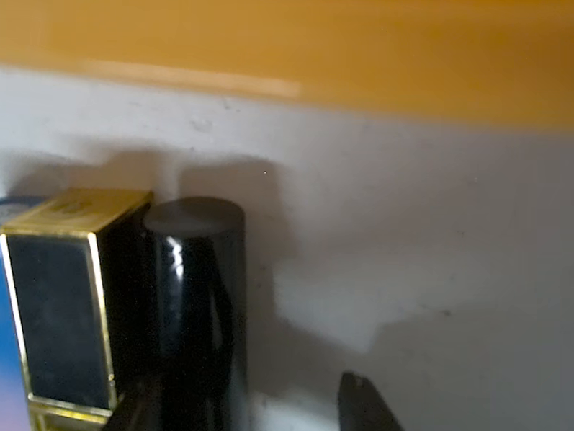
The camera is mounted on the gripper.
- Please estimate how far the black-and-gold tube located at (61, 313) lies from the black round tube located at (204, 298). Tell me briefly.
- Approximately 1 inch.
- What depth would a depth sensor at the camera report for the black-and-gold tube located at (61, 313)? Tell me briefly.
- Close to 4 inches.
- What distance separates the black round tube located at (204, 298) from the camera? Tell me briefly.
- Roughly 4 inches from the viewpoint.
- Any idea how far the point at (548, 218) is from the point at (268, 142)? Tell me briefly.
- Just about 2 inches.
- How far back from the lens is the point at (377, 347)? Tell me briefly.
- Maybe 4 inches.
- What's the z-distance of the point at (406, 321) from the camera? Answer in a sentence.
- It's roughly 4 inches from the lens.
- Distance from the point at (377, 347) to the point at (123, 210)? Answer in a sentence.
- My estimate is 2 inches.
